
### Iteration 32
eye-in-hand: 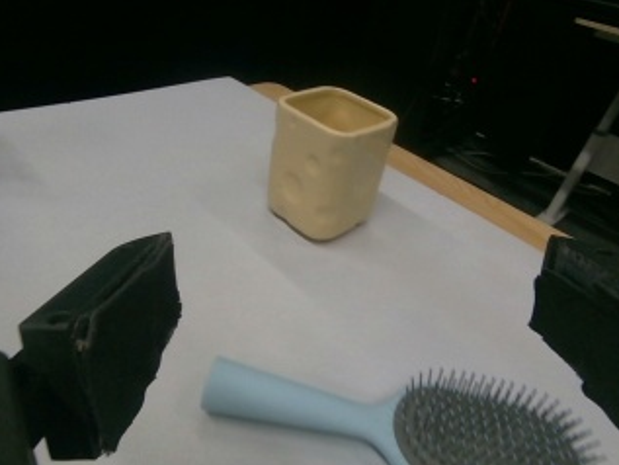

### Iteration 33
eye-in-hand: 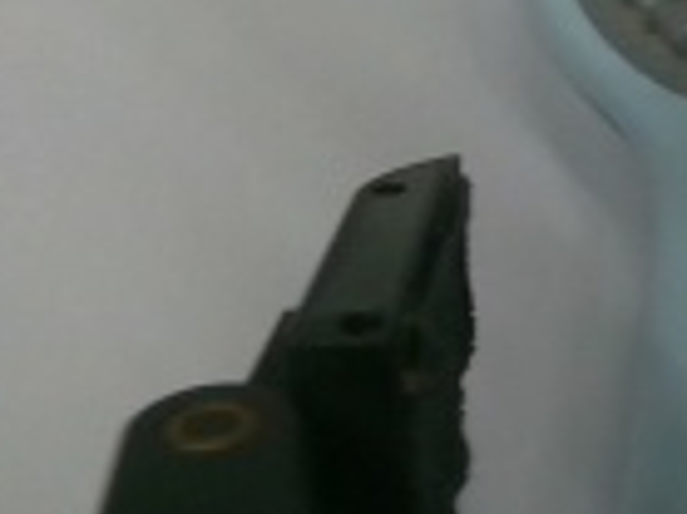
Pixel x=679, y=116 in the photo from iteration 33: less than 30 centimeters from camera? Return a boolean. True
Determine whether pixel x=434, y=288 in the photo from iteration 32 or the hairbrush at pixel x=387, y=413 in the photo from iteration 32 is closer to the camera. The hairbrush at pixel x=387, y=413 in the photo from iteration 32.
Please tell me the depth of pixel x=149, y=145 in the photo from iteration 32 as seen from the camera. Approximately 48.0 centimeters.
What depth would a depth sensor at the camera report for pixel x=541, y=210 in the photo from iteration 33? Approximately 17.5 centimeters.
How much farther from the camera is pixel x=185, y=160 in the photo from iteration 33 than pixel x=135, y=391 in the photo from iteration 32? 10.4 centimeters.
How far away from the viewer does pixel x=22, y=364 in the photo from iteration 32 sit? Approximately 6.2 centimeters.
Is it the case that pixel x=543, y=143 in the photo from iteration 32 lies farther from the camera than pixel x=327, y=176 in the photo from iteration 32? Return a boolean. True
